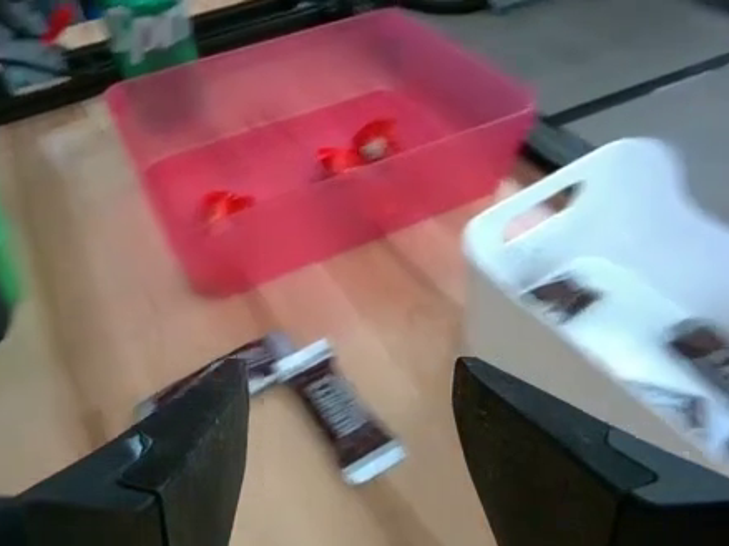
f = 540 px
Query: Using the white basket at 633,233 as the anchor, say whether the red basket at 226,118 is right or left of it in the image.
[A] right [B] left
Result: B
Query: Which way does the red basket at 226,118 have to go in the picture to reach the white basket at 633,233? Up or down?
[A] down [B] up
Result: A
